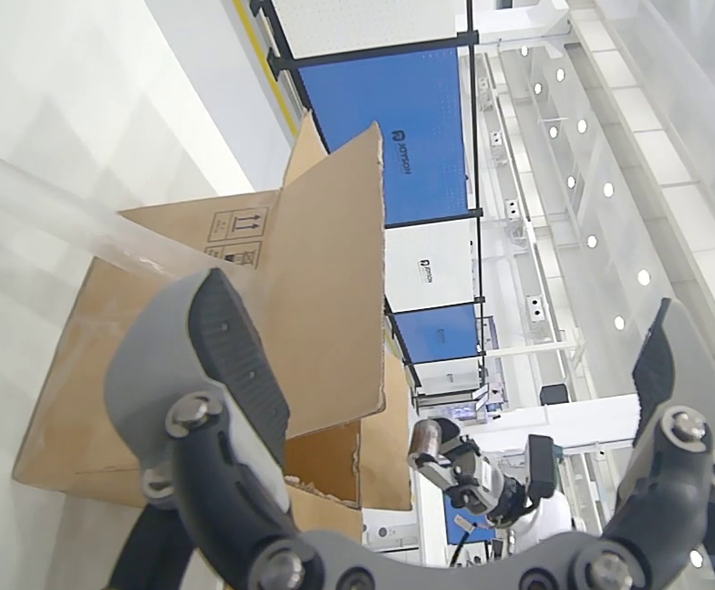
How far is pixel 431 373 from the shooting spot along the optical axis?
6.23 meters

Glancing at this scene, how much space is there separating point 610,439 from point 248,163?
505.3 cm

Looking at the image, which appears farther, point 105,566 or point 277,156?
point 277,156

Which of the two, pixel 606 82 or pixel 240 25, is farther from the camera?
pixel 606 82

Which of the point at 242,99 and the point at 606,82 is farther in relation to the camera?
the point at 606,82

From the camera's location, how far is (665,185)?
4415 mm

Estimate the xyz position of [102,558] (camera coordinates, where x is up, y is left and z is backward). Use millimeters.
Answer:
(-208, 201, -380)

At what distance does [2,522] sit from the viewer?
1.035 feet

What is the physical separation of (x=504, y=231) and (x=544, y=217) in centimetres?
72.8

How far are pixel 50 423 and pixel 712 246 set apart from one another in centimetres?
545.9

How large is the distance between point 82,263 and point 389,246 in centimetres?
362.9

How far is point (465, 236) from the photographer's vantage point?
381.4cm

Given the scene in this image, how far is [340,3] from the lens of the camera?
2309 mm

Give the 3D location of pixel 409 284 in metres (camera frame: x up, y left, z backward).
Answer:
(0.102, -0.531, -4.484)

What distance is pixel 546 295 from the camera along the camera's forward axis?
6432 millimetres

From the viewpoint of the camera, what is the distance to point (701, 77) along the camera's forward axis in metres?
4.04

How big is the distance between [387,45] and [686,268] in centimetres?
428.8

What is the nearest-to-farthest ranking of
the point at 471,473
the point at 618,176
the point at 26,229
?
the point at 26,229, the point at 471,473, the point at 618,176

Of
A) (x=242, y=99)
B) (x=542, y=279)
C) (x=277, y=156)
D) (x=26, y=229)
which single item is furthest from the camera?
(x=542, y=279)

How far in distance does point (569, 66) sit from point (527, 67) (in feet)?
3.15

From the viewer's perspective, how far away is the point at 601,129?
563.9cm

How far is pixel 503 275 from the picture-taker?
21.849 feet

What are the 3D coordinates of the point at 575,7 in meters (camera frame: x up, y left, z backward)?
(4.189, -3.083, -5.623)
